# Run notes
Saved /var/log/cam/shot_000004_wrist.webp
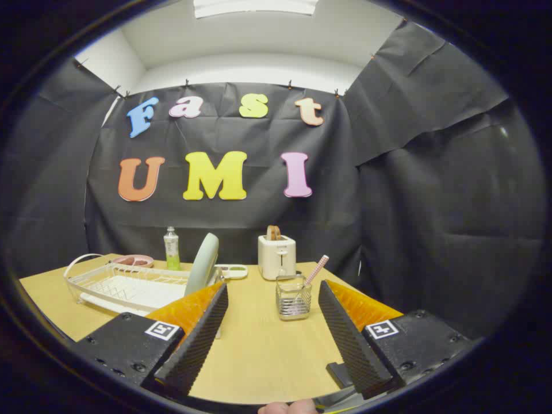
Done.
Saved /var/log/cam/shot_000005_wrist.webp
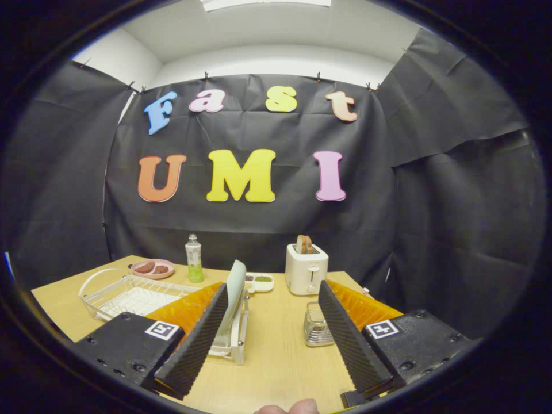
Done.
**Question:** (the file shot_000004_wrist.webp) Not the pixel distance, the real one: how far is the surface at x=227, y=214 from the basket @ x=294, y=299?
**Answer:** About 703 mm

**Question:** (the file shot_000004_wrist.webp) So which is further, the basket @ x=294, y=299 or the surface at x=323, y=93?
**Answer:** The surface at x=323, y=93

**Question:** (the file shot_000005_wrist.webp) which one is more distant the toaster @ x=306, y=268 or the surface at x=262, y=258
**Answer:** The surface at x=262, y=258

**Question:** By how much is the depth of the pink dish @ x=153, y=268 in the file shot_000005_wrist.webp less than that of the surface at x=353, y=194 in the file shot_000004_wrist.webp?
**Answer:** 466 mm

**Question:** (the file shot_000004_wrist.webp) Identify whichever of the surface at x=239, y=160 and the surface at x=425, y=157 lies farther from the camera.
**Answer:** The surface at x=239, y=160

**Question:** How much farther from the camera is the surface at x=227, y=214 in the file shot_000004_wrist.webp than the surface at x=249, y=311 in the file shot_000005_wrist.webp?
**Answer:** 518 mm

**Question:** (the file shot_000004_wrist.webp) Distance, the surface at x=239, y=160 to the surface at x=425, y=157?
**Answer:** About 961 mm

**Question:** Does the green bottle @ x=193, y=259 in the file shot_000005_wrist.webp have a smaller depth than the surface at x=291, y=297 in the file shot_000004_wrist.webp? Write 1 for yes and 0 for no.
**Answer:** 0

